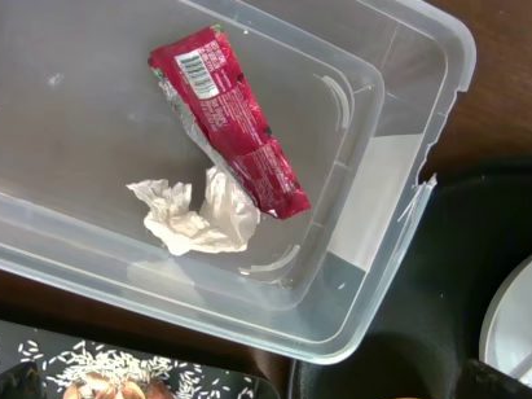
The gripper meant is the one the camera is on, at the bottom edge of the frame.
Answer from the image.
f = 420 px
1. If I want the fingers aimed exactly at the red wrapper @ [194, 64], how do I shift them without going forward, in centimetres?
left by 3.7 and up by 5.2
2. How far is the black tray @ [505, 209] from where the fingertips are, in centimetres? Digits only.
31.9
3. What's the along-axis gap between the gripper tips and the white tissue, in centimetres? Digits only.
17.5
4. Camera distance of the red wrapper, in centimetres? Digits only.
27.0
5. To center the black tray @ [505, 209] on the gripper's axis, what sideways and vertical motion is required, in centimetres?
right by 20.3 and down by 5.7
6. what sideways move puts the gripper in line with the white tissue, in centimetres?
left by 2.3
